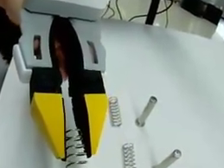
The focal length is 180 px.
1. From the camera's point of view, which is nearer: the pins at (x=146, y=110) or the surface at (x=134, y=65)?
The pins at (x=146, y=110)
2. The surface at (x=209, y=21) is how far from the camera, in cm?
446.3 centimetres
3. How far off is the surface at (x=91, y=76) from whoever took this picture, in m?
0.153 metres
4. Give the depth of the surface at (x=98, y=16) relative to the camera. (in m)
0.170 metres
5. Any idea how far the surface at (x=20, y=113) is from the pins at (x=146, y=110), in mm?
190 millimetres
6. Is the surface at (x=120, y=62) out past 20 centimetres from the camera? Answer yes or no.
Yes
